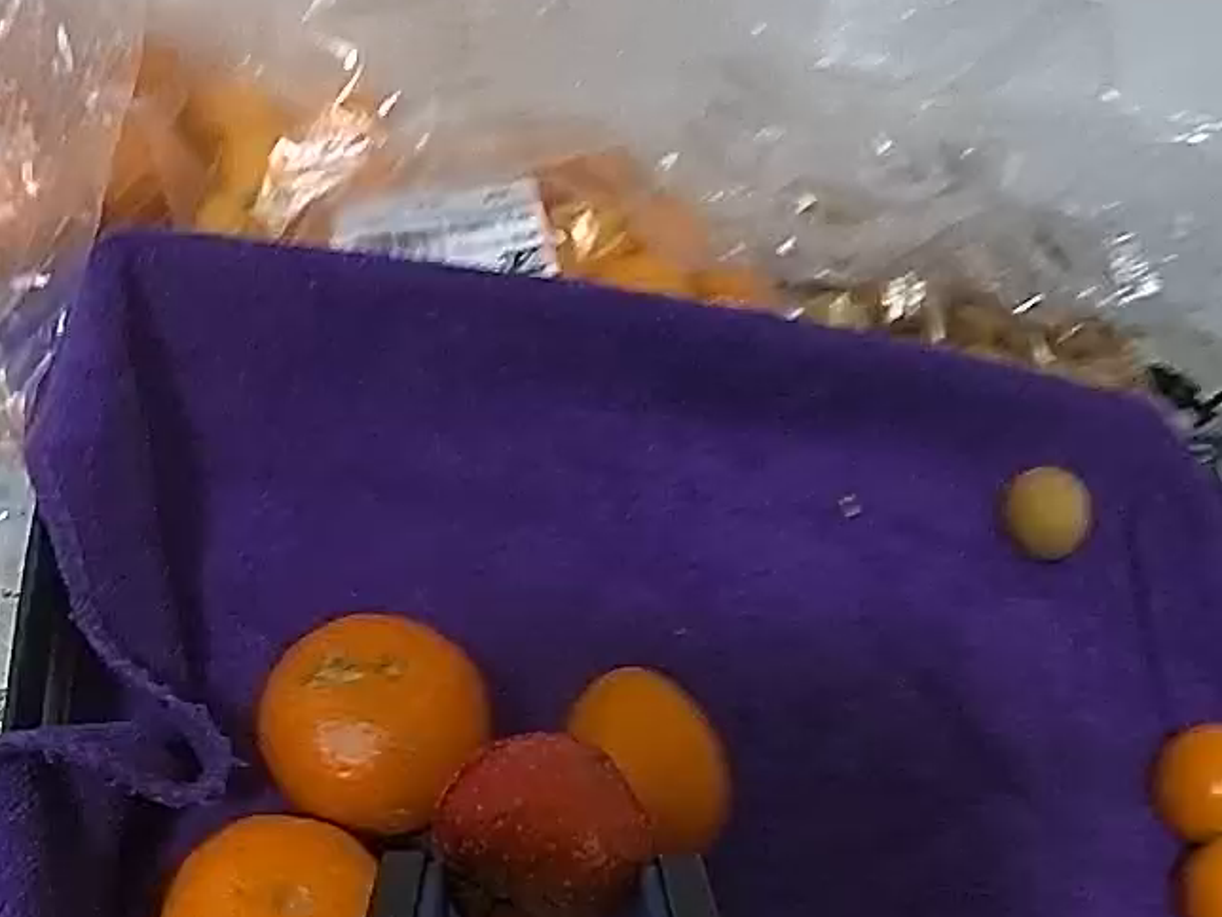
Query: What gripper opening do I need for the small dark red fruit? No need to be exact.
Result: roughly 2 cm
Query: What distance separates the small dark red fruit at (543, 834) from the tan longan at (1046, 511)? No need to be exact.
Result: roughly 25 cm
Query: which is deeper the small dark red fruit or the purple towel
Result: the purple towel
